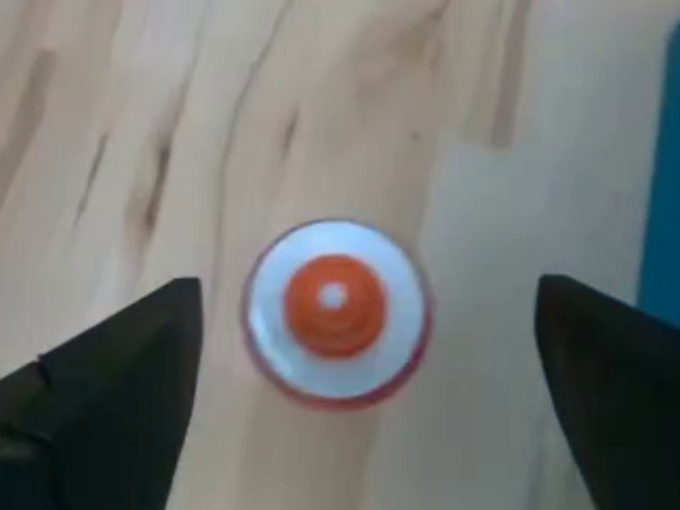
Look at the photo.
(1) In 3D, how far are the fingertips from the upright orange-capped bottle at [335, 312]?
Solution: Something like 14 mm.
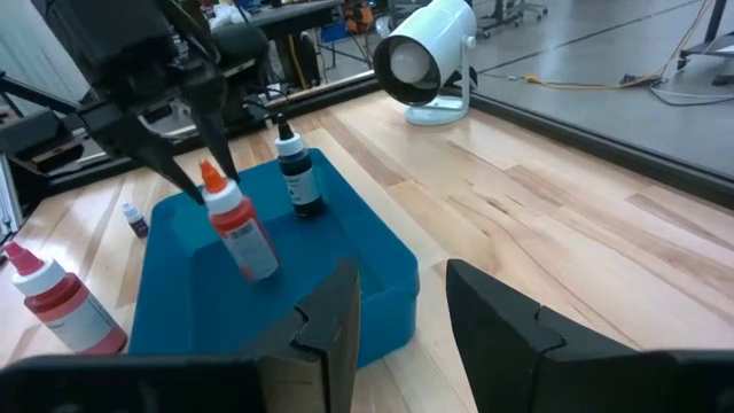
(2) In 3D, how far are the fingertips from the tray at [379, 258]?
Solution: Something like 210 mm.
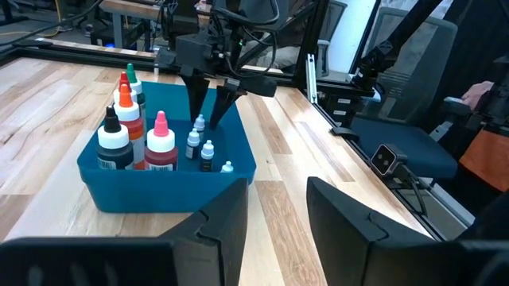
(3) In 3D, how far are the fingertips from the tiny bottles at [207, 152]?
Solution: Something like 265 mm.
